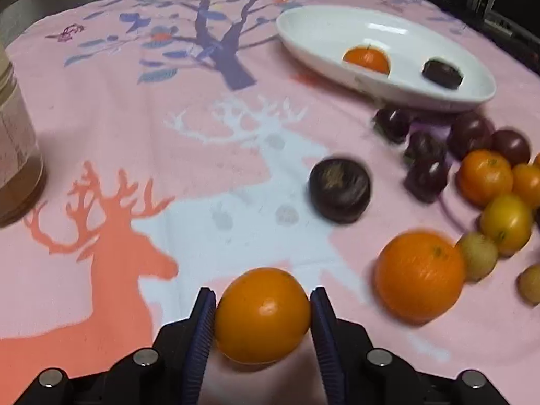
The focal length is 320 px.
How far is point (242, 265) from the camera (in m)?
0.160
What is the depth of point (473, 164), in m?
0.183
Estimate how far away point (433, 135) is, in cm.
20.5
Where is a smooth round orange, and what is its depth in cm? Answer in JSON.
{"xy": [262, 316], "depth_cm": 10.7}
